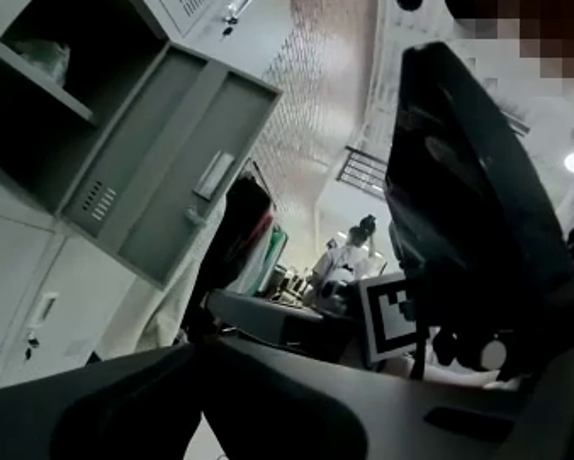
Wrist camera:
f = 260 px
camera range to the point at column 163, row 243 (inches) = 15.7
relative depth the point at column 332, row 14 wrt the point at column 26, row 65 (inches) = 69.0
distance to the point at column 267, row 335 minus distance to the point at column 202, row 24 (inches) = -9.4
